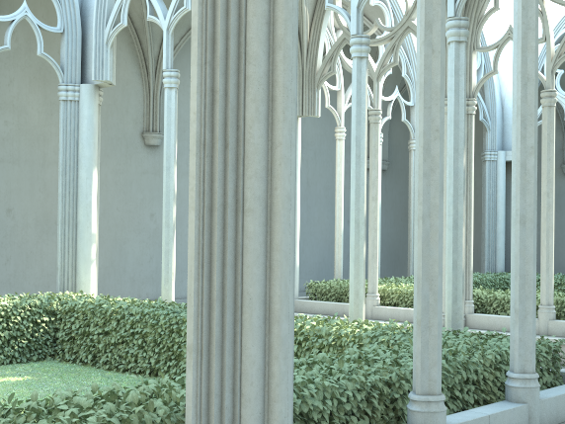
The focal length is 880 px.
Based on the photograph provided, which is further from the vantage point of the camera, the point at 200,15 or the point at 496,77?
the point at 496,77

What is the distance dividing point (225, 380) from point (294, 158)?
112 centimetres

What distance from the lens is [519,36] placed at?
21.6 ft

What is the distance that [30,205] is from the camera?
696 inches

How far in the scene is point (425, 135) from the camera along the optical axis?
18.4ft

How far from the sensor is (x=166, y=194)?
39.6ft

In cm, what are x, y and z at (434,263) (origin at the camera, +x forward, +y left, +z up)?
(560, -98, -33)

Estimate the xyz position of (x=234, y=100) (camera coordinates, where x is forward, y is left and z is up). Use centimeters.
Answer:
(426, 23, 54)

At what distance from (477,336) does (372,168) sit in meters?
7.54

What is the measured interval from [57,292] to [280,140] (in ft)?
32.3

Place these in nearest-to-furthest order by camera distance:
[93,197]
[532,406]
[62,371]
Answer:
1. [532,406]
2. [62,371]
3. [93,197]

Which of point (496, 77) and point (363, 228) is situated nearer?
point (363, 228)

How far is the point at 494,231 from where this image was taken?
22.5m

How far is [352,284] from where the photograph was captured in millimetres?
9756

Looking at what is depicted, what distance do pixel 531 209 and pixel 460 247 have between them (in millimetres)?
2378

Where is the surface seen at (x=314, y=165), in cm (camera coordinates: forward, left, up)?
(2390, -88, 126)

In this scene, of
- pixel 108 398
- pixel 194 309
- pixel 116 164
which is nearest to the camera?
pixel 194 309

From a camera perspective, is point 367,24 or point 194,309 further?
point 367,24

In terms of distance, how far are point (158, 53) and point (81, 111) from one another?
6.58 metres

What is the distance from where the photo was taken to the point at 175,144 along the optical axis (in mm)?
12103

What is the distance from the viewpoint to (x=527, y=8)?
21.6 ft

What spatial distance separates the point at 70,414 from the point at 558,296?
1050 cm

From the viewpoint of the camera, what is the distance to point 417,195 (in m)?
5.70
